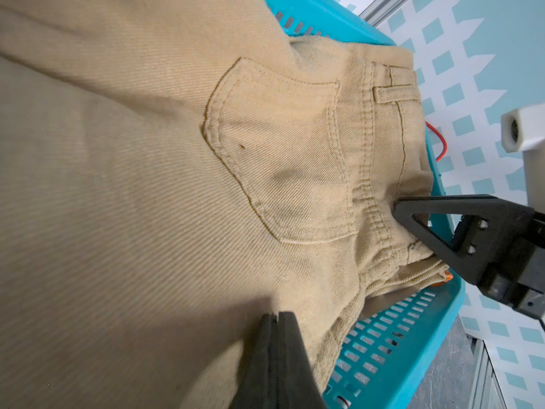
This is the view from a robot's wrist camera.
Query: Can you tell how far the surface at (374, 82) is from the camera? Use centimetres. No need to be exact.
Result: approx. 21 cm
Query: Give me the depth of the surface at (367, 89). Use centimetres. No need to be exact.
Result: approx. 21 cm
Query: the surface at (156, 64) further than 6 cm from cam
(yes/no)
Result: yes
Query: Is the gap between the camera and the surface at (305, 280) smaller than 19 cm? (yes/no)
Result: yes
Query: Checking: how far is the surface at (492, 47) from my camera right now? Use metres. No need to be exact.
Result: approx. 0.38 m
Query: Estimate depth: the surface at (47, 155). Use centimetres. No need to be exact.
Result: approx. 6 cm
